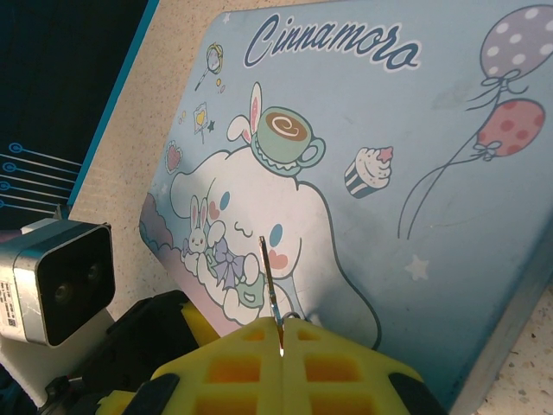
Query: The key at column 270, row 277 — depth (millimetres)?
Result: 106 millimetres
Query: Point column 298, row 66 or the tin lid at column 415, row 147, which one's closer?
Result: the tin lid at column 415, row 147
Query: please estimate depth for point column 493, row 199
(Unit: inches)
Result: 2.9 inches
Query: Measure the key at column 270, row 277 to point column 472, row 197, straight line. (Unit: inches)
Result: 2.4 inches
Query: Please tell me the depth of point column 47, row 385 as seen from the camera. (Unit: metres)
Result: 0.144 metres
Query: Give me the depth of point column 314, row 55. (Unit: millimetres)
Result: 121 millimetres
